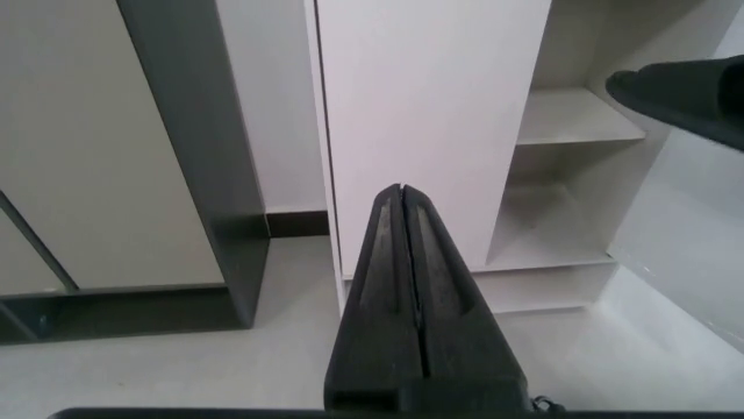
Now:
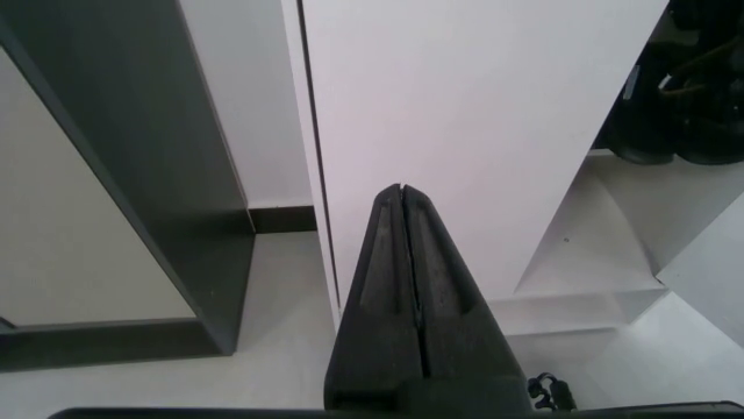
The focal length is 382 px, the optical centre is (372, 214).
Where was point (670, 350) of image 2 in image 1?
[631, 323]
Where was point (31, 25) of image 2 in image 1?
[151, 41]
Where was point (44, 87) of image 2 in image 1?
[152, 78]
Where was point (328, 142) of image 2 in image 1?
[333, 118]
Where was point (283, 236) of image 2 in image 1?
[294, 241]
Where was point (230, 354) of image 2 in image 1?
[249, 328]
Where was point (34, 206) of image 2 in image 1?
[124, 169]
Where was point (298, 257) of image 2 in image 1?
[307, 256]
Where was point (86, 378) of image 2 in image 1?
[124, 350]
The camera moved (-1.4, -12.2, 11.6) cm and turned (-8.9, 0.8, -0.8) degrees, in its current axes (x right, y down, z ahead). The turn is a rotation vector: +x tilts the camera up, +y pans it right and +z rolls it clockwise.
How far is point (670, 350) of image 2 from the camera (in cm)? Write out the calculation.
Same point in image 1: (631, 323)
Lens distortion: small
Corrected for the turn = (631, 323) rotated by (8.9, -0.8, 0.8) degrees = (614, 264)
Disparity in y = 264 − 350 = -86 px
Pixels from centre = 264 − 214 = 50 px
Depth = (focal length × move down − pixels from centre × move ahead) / disparity = (382 × (-12.2) − 50 × 11.6) / (-86) = (-4660.4 − 580) / (-86) = -5240.4 / (-86) = 60.9 cm
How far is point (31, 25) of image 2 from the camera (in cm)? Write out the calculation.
Same point in image 1: (151, 41)
Lens distortion: small
Corrected for the turn = (151, 41) rotated by (8.9, -0.8, 0.8) degrees = (126, -42)
Disparity in x = 126 − 31 = 95 px
Pixels from centre = 126 − 372 = -246 px
Depth = (focal length × move right − pixels from centre × move ahead) / disparity = (382 × (-1.4) − (-246) × 11.6) / 95 = (-534.8 − (-2853.6)) / 95 = 2318.8 / 95 = 24.4 cm
